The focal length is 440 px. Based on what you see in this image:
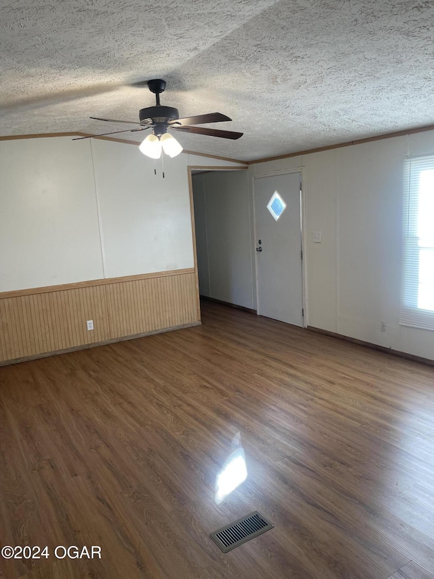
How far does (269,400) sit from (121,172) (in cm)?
334

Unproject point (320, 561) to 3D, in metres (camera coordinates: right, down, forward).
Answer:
(0.48, 1.25, 2.01)

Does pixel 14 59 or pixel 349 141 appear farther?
pixel 349 141

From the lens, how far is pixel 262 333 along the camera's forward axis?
223 inches

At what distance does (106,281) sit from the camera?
5426 millimetres

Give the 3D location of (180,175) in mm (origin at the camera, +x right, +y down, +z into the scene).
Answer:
(-494, -1524, 5828)

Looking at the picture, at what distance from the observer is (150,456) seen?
9.66ft

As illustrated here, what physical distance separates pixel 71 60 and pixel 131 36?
1.64 ft

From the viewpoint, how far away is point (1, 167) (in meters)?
4.70

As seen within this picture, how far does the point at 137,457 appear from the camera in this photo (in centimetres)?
294

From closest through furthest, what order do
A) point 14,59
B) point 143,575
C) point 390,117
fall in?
point 143,575 → point 14,59 → point 390,117

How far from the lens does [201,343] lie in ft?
17.6

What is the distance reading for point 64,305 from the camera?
5203mm

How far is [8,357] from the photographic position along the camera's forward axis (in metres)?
4.94

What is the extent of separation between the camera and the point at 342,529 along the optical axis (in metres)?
2.19

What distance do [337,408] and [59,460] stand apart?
2.11 meters

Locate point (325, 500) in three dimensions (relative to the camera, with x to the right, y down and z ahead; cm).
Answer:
(60, 117, 242)

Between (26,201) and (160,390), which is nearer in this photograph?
(160,390)

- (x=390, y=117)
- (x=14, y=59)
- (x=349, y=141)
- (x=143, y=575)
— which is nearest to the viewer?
(x=143, y=575)

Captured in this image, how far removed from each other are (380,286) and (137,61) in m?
3.26

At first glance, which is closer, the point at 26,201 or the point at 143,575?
the point at 143,575

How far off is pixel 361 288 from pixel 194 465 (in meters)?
2.93

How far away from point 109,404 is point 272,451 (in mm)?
1557
